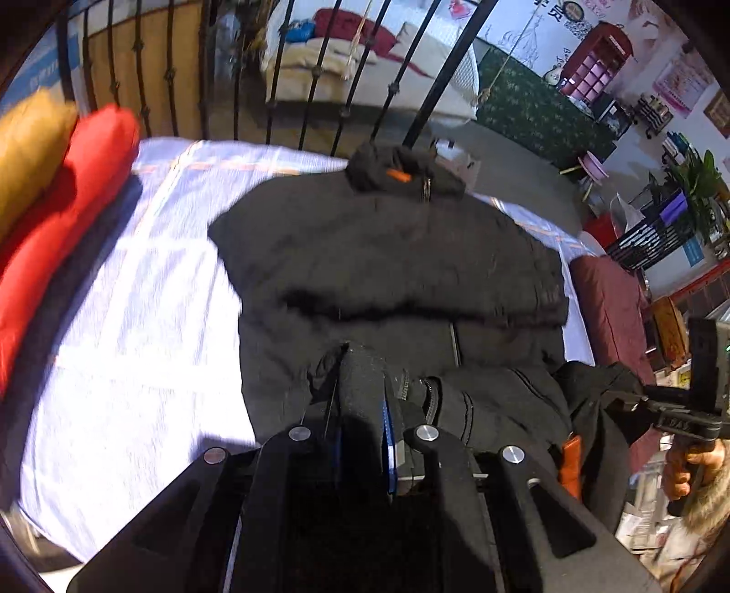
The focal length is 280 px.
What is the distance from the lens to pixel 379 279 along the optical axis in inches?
10.58

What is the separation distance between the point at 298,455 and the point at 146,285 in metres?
0.293

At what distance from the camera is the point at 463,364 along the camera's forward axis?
29.2 centimetres

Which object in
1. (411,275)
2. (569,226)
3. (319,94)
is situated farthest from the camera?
(569,226)

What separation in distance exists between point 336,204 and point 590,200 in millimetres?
3350

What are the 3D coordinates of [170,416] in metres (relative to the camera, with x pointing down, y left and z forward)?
(0.102, 0.181, 0.200)

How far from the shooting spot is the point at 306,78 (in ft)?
3.181

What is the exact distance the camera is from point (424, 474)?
0.220ft

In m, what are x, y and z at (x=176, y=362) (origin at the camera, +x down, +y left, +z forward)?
(0.054, 0.183, 0.224)

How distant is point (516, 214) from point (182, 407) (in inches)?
26.52

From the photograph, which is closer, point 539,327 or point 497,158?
point 539,327

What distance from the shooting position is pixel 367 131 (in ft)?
4.509

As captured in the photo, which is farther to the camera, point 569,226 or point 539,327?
point 569,226

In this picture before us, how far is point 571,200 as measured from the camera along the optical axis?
1.993m

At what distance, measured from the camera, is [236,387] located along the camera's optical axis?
0.771 ft

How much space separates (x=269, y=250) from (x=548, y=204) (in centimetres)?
226.9

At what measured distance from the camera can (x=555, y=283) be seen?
0.353 meters

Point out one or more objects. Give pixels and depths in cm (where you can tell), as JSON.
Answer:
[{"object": "dark red cushion", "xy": [612, 310]}, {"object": "large black padded jacket", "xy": [388, 256], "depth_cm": 27.8}, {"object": "black iron headboard", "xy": [316, 72], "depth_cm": 66.8}, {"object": "pale blue checked sheet", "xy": [136, 329], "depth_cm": 22.2}]
